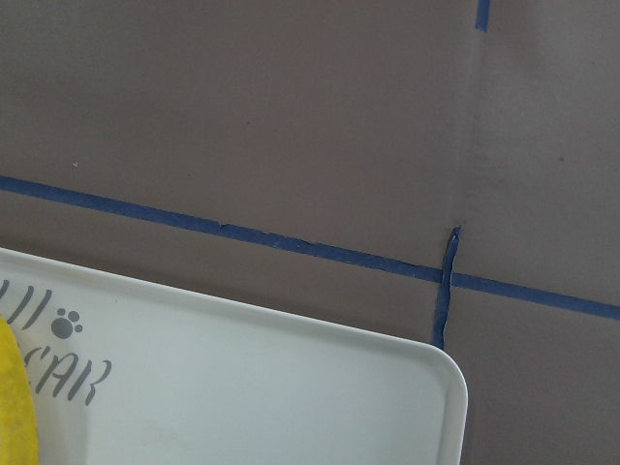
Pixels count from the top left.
1. Point 216,86: less than 22 centimetres from camera? Answer in JSON.
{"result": false}
2. Find the depth of point 550,46. Measure in cm. Answer in JSON.
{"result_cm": 37}
3. Give me the depth of point 428,351. Measure in cm. Answer in JSON.
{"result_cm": 31}
4. What depth does the camera see point 556,239 at? Measure in cm. Answer in JSON.
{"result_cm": 34}
